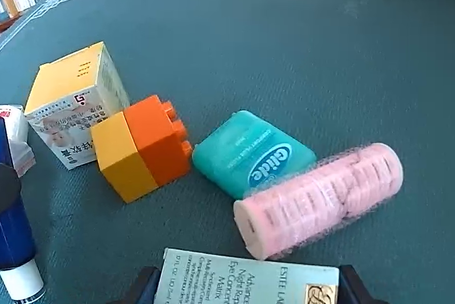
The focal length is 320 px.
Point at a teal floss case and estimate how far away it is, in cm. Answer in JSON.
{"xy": [254, 153], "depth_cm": 14.0}
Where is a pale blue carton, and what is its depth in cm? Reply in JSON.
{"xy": [248, 297], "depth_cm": 10.1}
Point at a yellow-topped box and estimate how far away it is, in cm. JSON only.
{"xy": [73, 101], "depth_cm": 13.0}
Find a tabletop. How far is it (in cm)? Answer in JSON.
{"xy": [355, 45], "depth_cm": 20.5}
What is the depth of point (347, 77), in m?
0.187
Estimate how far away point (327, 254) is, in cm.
13.0
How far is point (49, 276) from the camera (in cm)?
13.6
